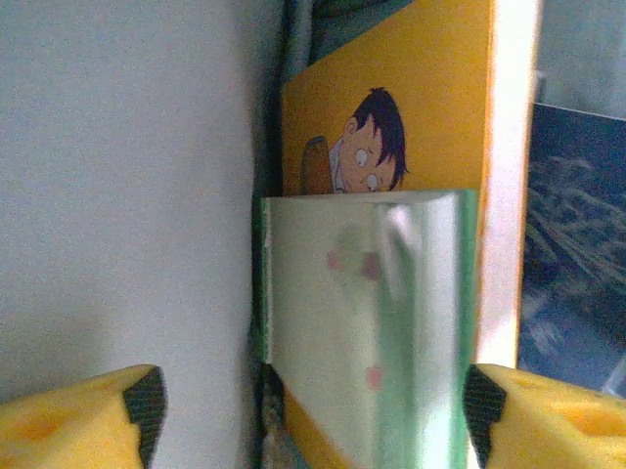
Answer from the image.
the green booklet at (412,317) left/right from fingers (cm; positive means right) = +2.3
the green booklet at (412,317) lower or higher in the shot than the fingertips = higher
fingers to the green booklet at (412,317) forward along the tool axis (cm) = 0.5
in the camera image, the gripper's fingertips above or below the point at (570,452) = above
